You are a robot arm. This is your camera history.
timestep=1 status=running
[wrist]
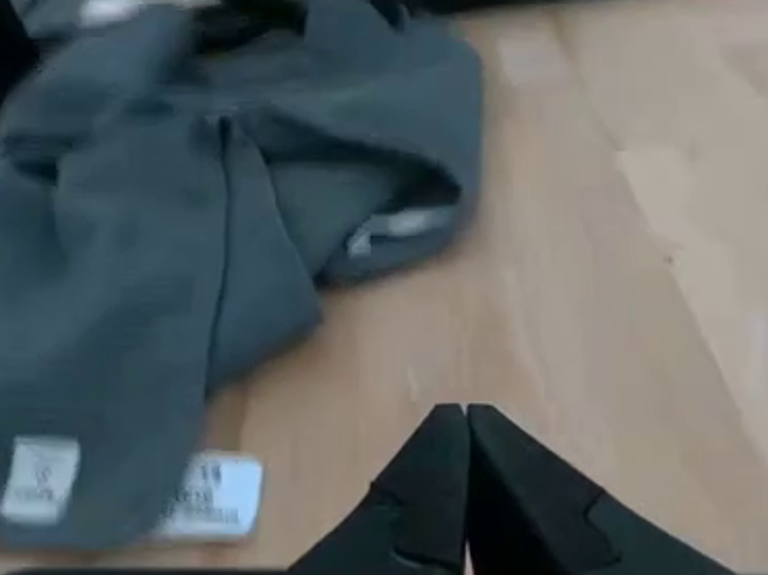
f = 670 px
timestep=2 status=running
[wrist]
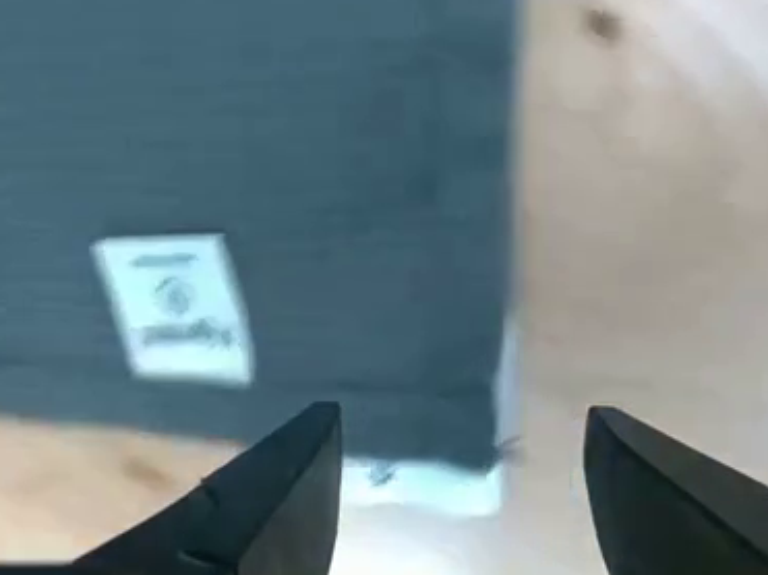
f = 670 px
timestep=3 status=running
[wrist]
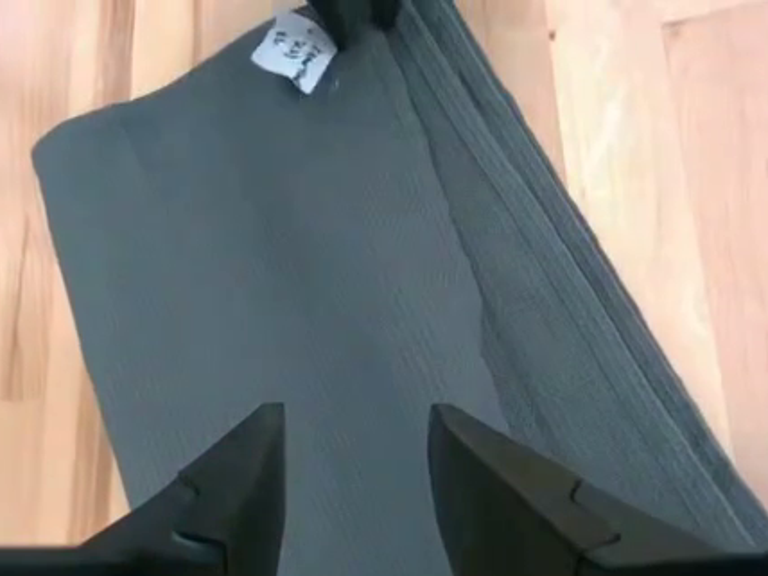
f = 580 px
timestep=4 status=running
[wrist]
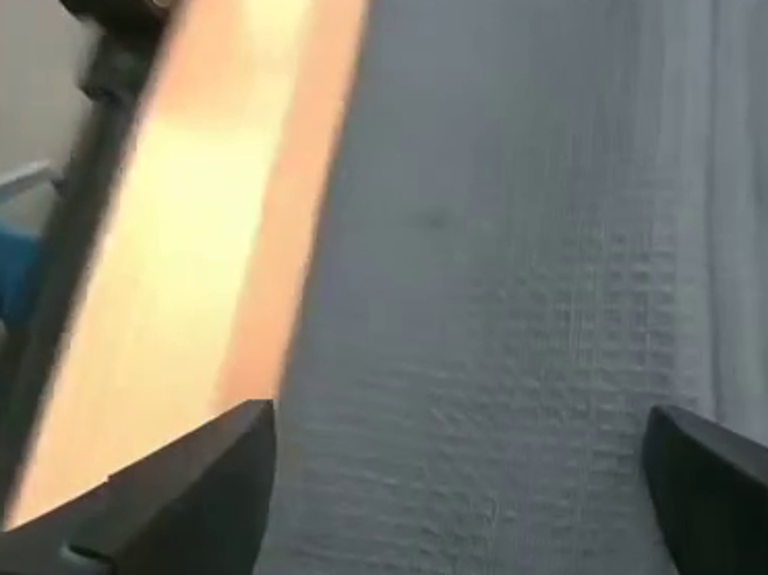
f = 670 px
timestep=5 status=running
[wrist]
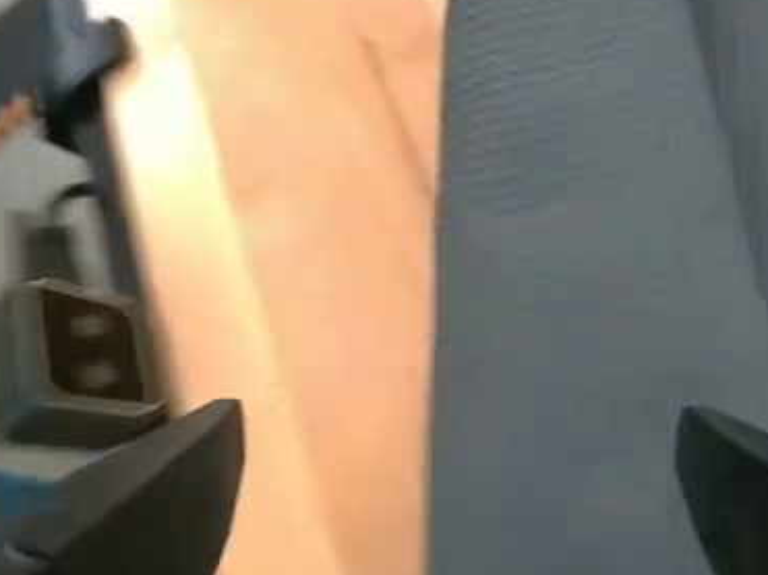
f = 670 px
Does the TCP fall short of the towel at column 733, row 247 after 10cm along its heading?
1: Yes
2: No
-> 2
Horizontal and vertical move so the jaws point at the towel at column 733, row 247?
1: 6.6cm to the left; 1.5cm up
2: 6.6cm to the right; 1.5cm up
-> 2
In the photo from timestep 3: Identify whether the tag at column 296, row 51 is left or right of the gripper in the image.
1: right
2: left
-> 2
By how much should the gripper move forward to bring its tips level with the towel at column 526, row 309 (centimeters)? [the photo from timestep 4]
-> 1.8cm
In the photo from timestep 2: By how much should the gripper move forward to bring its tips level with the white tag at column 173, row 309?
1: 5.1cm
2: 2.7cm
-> 2
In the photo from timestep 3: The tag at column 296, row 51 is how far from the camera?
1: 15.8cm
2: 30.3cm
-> 2
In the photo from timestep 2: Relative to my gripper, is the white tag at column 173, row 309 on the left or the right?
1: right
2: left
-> 2
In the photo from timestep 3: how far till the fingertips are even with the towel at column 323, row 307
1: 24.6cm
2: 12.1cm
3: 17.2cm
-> 3
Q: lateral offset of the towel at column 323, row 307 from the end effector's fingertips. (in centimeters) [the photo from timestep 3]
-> 0.3cm to the left
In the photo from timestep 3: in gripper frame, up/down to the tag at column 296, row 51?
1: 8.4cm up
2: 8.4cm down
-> 1
